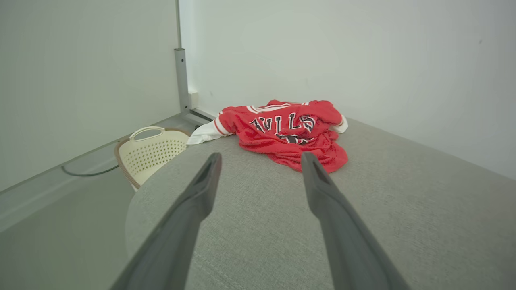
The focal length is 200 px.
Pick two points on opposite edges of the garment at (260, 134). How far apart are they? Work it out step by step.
Physical size ≈ 28.9 cm
Edge pixels: (192, 134), (337, 136)
Apparent size = √((337 - 192)² + (136 - 134)²) = 145 px
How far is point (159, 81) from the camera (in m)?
0.814
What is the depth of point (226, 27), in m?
0.779
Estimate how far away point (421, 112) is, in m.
0.569
